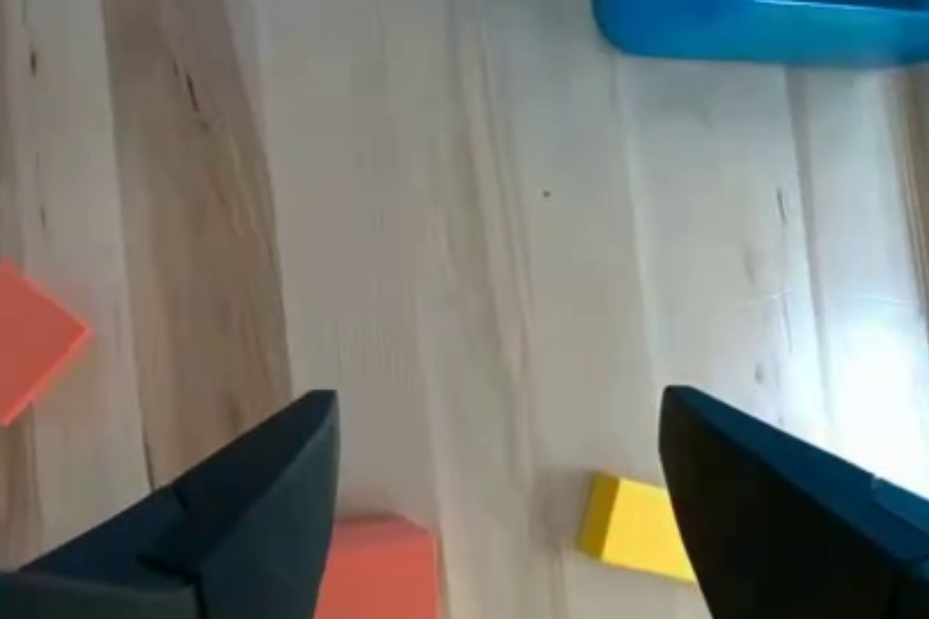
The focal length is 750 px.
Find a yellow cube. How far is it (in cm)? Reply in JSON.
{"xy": [631, 539], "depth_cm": 25.7}
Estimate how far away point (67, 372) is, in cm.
20.6
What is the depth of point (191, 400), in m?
0.219
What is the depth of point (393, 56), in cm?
24.9
